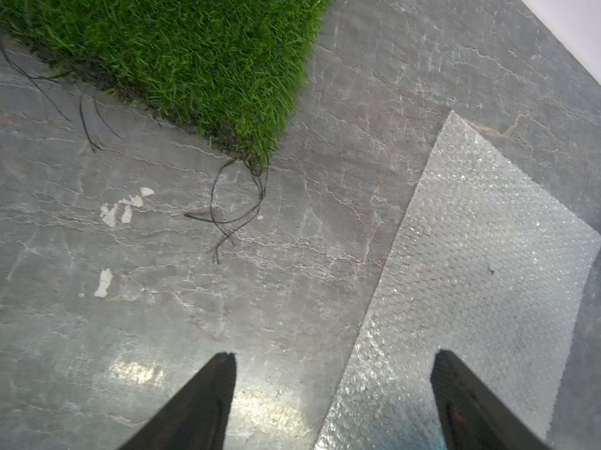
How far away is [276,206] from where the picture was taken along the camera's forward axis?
0.779ft

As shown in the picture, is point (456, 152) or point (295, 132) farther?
point (456, 152)

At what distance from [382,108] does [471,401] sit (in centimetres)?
25.6

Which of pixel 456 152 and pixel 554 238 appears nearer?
pixel 456 152

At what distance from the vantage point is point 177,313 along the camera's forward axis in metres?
0.217

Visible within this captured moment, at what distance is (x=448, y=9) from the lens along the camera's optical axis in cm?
28.9

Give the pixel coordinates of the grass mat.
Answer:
(176, 55)

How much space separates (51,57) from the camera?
0.191 metres

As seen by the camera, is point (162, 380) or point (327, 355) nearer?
point (162, 380)

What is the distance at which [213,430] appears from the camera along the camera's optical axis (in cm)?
8.9

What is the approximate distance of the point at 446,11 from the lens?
288 millimetres

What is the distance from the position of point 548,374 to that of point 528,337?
2.43 inches

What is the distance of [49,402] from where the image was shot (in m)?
0.198

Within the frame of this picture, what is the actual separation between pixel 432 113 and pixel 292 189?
0.182m

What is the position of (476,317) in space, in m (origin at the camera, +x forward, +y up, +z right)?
(0.291, -0.100, 0.205)

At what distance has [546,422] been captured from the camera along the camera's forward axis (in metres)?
0.318

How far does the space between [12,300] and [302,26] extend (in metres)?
0.278

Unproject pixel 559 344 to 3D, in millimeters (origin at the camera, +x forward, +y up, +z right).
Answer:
(325, -152, 348)
